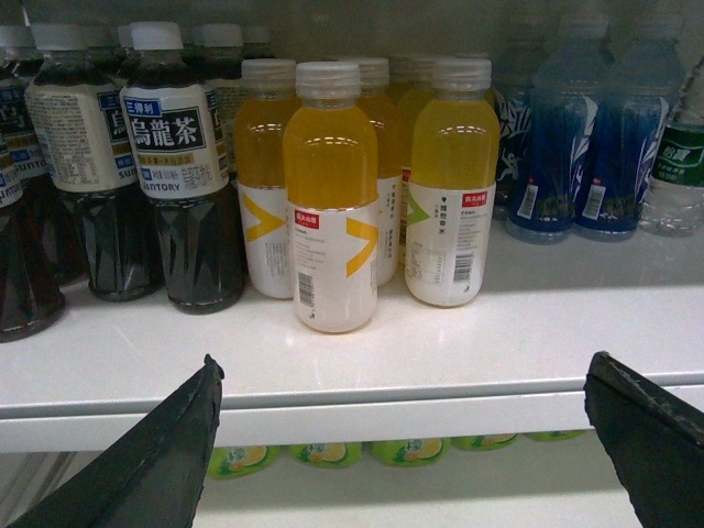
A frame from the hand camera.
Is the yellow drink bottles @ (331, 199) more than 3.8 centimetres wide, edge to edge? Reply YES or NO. YES.
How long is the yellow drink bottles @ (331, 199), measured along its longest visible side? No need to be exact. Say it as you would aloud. Eighteen centimetres.
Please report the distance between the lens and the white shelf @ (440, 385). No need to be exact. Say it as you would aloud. Twenty-nine centimetres.
